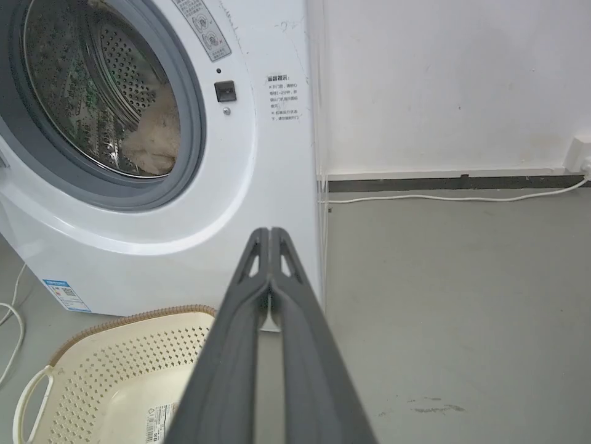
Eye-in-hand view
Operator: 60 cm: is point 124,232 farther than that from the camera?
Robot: No.
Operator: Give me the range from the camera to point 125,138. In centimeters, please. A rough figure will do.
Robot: Approx. 63 cm.
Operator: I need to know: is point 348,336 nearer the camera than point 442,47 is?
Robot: Yes.
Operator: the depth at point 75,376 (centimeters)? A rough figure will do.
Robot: Approx. 46 cm.
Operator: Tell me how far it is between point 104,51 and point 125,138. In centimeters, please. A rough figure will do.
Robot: Approx. 20 cm.
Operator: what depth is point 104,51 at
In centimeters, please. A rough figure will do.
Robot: Approx. 62 cm.
